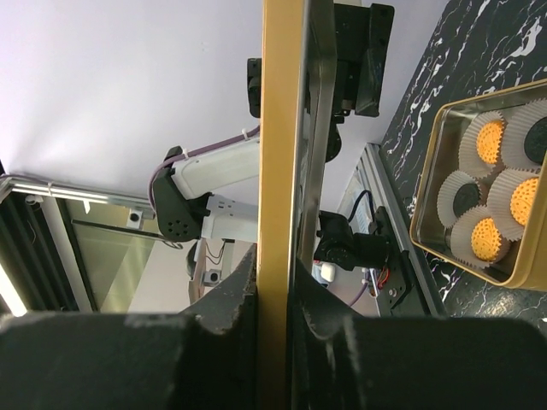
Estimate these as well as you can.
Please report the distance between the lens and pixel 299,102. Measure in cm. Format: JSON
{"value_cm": 8.6}
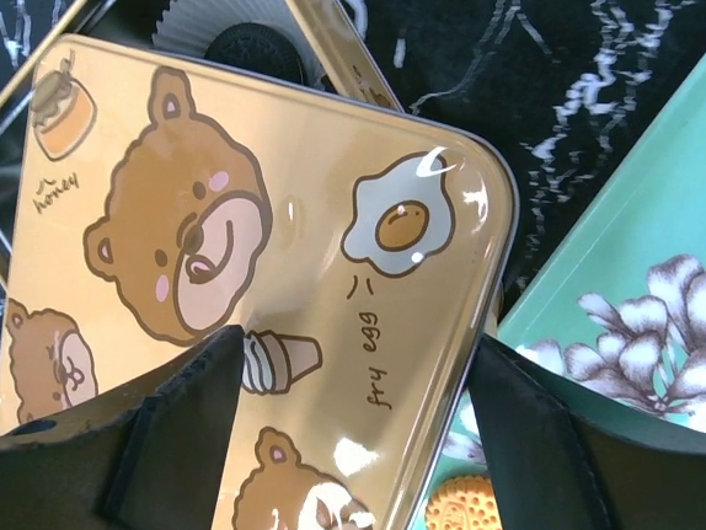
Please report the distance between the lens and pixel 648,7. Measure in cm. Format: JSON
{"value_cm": 16.0}
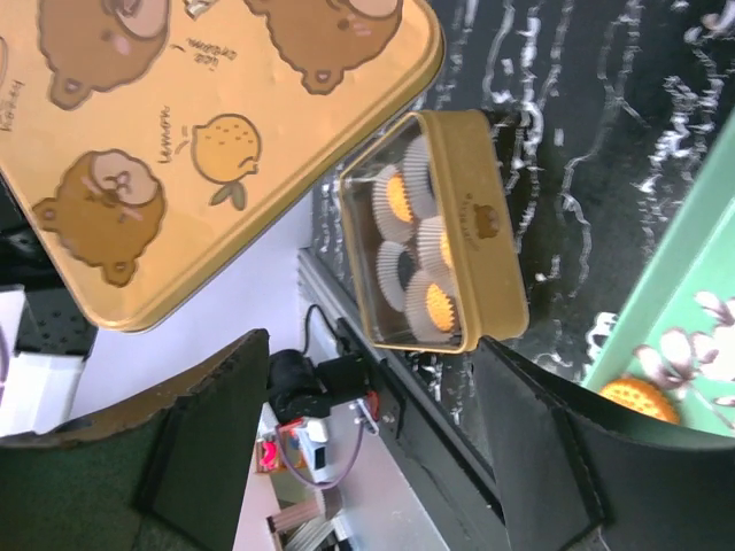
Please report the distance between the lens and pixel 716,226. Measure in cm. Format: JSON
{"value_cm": 20.8}
